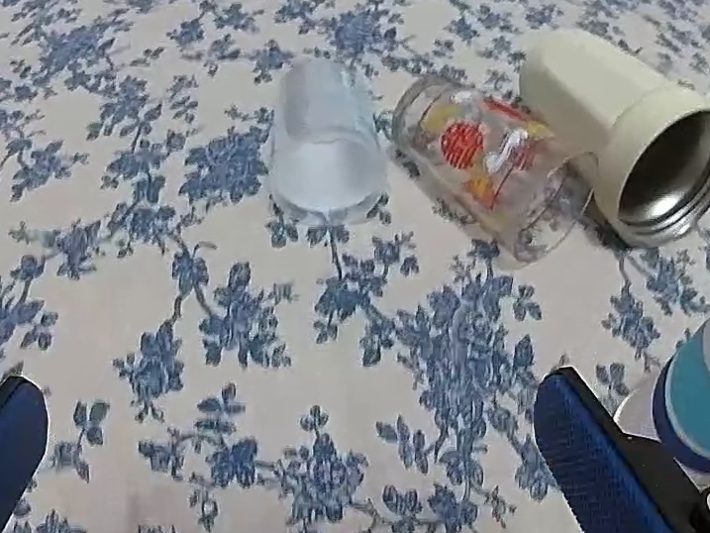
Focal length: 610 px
From the viewpoint of this photo, the frosted plastic cup at pixel (329, 161) is 31.5 centimetres away.
A ruler laid along the frosted plastic cup at pixel (329, 161) would read about 9.2 centimetres.
